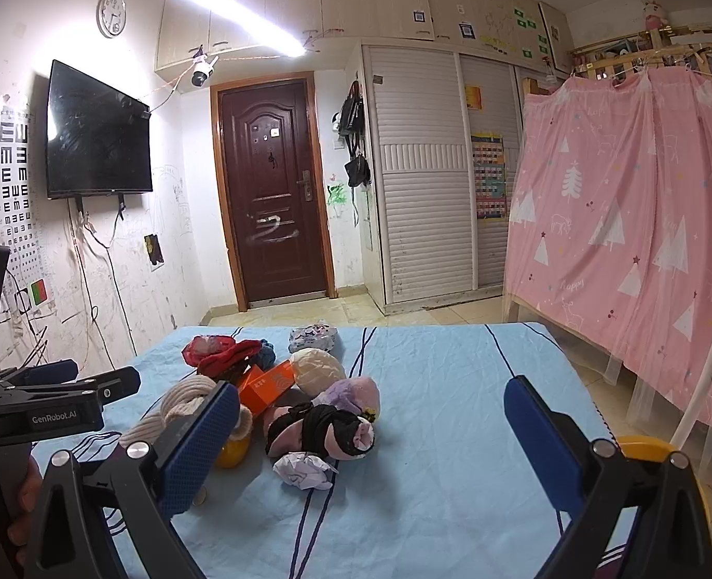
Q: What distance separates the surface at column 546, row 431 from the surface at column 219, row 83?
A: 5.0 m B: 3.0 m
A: B
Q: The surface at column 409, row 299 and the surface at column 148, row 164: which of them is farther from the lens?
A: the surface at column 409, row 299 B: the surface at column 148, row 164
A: A
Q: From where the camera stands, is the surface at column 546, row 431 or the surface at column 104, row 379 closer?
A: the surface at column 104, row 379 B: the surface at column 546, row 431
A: B
